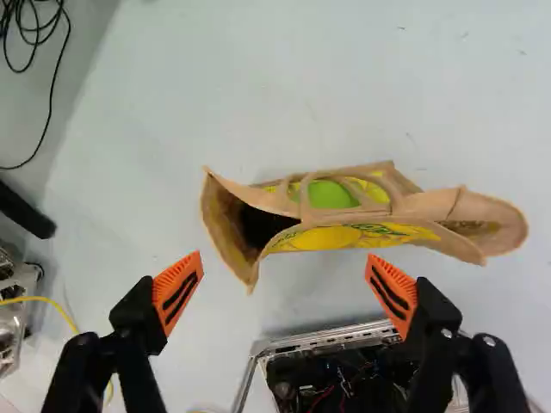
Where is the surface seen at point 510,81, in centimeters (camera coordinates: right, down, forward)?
(58.1, -34.3, 50.3)

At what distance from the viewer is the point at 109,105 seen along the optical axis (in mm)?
635

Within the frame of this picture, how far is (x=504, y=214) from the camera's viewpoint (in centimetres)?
29.5

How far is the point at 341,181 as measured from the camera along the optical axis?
48.7 centimetres

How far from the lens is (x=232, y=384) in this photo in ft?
2.396

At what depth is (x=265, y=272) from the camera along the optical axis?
65.3 cm

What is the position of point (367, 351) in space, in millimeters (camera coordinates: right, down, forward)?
(227, 373, 557)

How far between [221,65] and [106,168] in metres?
0.495

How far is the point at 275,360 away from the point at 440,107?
0.824 metres

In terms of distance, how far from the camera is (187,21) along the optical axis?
572 millimetres

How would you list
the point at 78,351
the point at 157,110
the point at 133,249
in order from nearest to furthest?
the point at 78,351 → the point at 157,110 → the point at 133,249

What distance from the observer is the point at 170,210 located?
0.660 meters

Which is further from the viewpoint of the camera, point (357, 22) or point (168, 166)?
point (168, 166)

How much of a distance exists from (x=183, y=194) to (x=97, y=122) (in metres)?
0.364

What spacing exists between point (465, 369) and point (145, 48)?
90.6 centimetres

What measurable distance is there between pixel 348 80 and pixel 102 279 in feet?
3.369

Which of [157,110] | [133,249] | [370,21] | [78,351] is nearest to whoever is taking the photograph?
[78,351]

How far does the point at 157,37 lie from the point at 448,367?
2.912 ft

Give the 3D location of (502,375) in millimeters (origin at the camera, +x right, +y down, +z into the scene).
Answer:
(93, 69, 83)

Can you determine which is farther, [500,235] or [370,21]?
[370,21]

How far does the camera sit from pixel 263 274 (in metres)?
0.655

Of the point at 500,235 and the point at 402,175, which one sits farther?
the point at 402,175

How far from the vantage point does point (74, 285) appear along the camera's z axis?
2.452ft
